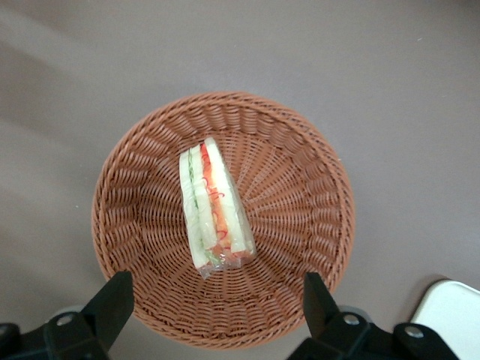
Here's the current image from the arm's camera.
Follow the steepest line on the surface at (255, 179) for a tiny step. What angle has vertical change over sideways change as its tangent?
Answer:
approximately 7 degrees
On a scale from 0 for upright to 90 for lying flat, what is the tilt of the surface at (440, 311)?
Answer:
approximately 89 degrees
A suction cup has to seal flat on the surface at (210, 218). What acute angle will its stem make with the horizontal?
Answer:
approximately 49 degrees
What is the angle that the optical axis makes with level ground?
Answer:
approximately 86 degrees
